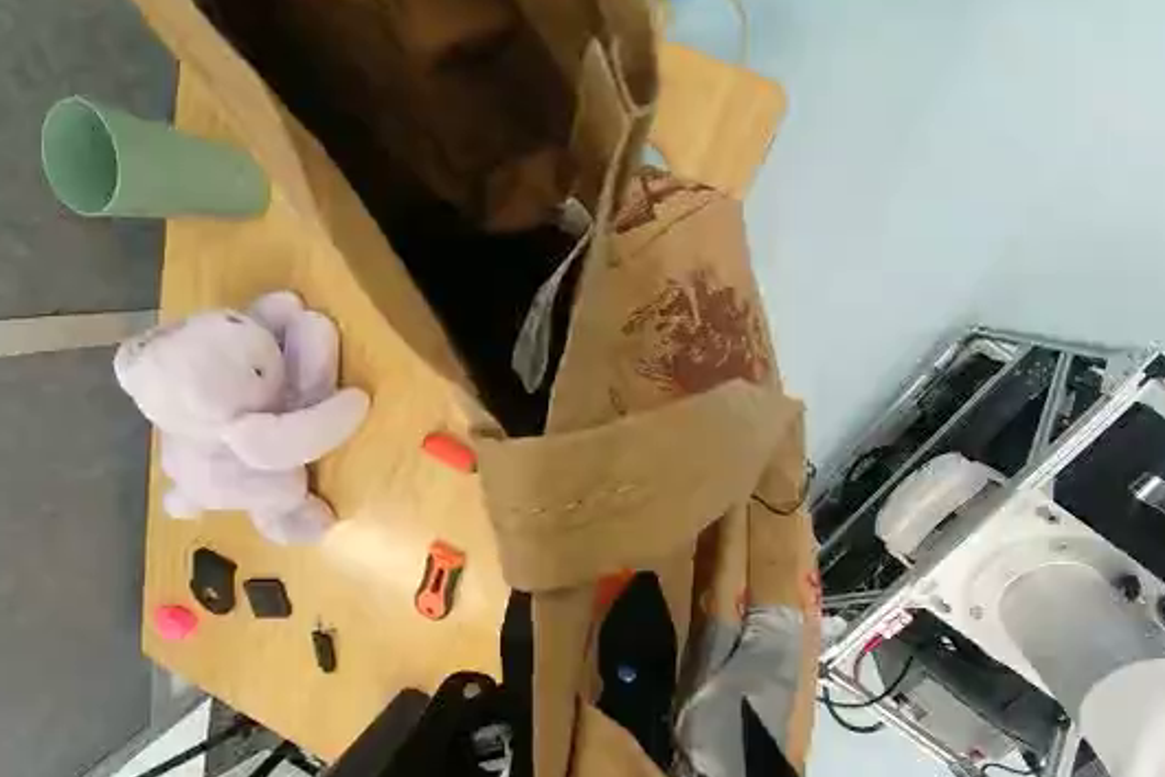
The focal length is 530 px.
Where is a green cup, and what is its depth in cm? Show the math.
Pixel: (86, 139)
Edges: (139, 216), (167, 126)
Span in pixels = sqrt((167 - 139)^2 + (216 - 126)^2) = 94 px
Real span: about 8.3 cm
Depth = focal length * real span / span in pixels = 530 * 8.3 / 94 = 46.8 cm
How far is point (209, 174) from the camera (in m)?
0.492
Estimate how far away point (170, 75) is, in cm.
57.0
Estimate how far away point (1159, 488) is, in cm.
59.5
